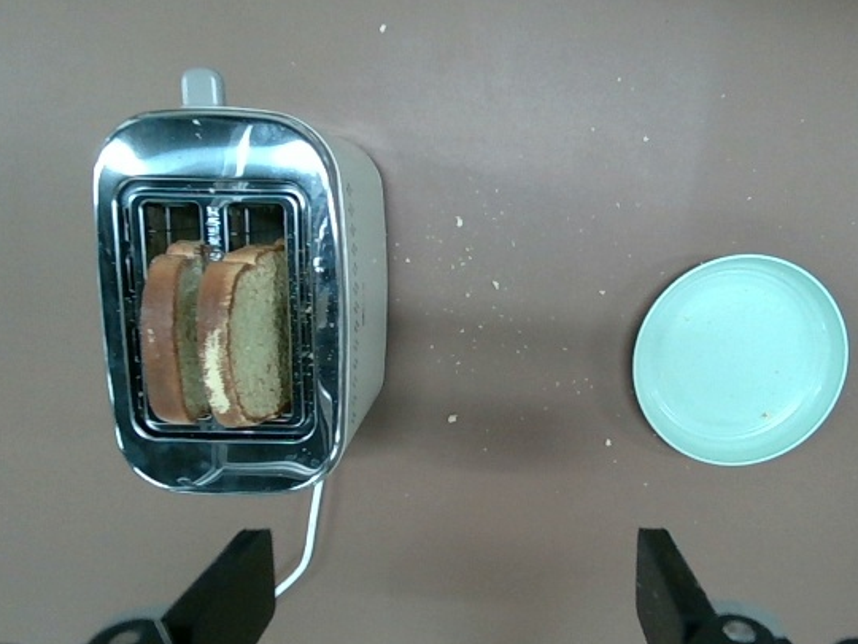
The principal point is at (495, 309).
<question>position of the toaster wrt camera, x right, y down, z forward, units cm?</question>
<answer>-16.5, -8.0, 36.9</answer>
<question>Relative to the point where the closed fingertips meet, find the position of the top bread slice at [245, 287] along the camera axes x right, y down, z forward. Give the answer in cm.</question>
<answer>-13.2, -7.5, 18.3</answer>
